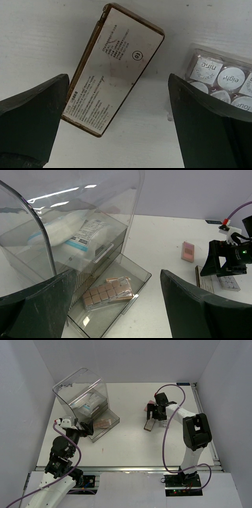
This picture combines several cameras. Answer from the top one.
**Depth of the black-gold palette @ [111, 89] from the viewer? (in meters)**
0.170 m.

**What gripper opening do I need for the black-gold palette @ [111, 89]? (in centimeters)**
5.1 cm.

